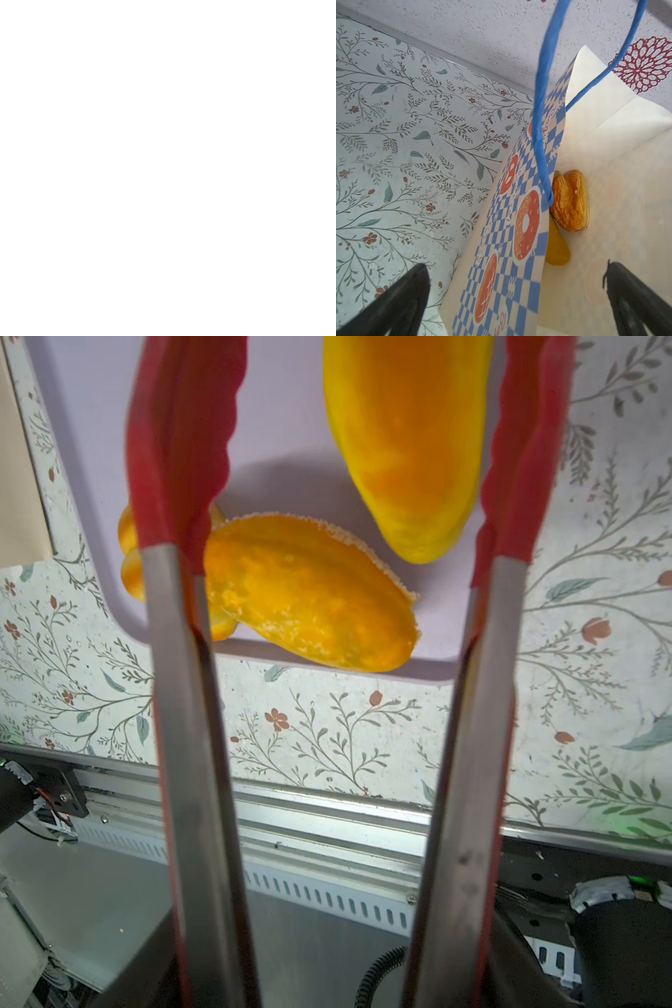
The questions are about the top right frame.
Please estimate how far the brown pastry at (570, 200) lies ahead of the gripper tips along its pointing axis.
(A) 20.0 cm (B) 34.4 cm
A
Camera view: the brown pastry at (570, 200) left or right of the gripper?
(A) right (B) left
A
